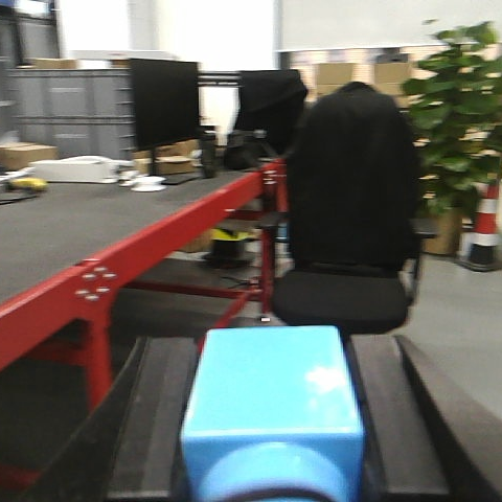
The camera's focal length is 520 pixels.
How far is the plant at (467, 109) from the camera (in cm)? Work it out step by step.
True span ≈ 96.4 cm
Endpoints: (452, 29), (481, 182)
Span in the image = √((481 − 452)² + (182 − 29)²) = 156 px
Depth = focal length × true span ÷ span in the image = 520 × 96.4 ÷ 156 = 321.3 cm
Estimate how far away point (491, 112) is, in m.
2.98
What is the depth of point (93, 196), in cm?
173.5
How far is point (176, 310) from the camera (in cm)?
257.0
